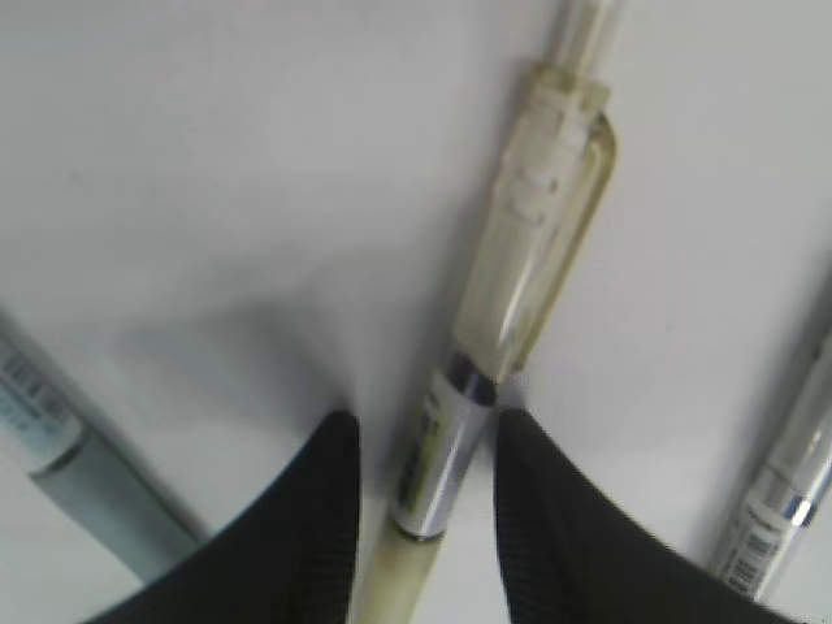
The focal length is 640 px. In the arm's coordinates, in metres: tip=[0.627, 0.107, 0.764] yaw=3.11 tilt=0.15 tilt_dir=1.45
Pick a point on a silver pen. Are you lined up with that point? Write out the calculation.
Silver pen: pixel (789, 486)
Going straight down, the gripper lands at: (428, 459)
Error right in the image ≈ 0.066 m
Error up in the image ≈ -0.001 m
Image right, in the arm's axes = (cos(yaw), sin(yaw)) = (cos(3.11), sin(3.11)) = (-1.000, 0.032)
Image up, in the arm's axes = (-sin(yaw), cos(yaw)) = (-0.032, -1.000)
Move = error right × image right + error up × image up = 0.066 × (-1.000, 0.032) + (-0.001) × (-0.032, -1.000) = (-0.066, 0.003) m
Goal = tip + move = (0.627, 0.107) + (-0.066, 0.003) = (0.561, 0.110) m
Length of the move = √((-0.066)² + 0.003²) = 0.066 m
Lined up (within 0.02 m)? 0.066 ≥ 0.02, so no
